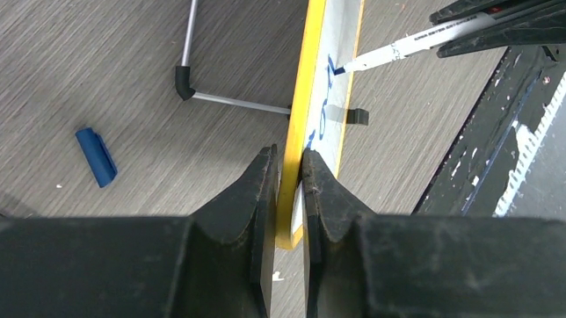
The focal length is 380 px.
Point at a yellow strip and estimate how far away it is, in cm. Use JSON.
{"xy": [286, 240], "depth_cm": 13.1}
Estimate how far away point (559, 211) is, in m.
0.53
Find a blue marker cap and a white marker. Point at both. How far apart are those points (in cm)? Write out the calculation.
Blue marker cap: pixel (97, 156), depth ≈ 26.1 cm
White marker: pixel (450, 30), depth ≈ 18.5 cm
Offset across the image ≈ 22.3 cm
Depth offset = 26.1 - 18.5 = 7.6 cm
Distance = √(offset across the image² + depth offset²) = √(22.3² + 7.6²) = 23.6 cm
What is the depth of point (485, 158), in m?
0.45
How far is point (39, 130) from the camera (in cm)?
25.2
